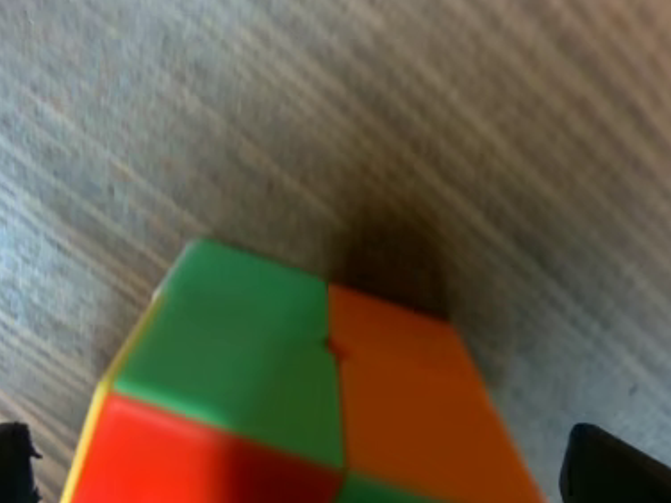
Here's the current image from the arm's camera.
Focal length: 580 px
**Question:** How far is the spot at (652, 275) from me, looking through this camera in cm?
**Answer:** 10.7

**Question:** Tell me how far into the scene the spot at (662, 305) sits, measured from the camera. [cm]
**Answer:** 10.8

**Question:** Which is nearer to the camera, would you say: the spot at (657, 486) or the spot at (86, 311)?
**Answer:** spot at (657, 486)

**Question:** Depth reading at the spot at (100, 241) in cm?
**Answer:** 10.3

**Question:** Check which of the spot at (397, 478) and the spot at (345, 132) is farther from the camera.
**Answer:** spot at (345, 132)

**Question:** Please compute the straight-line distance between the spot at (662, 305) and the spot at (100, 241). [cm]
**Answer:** 10.3

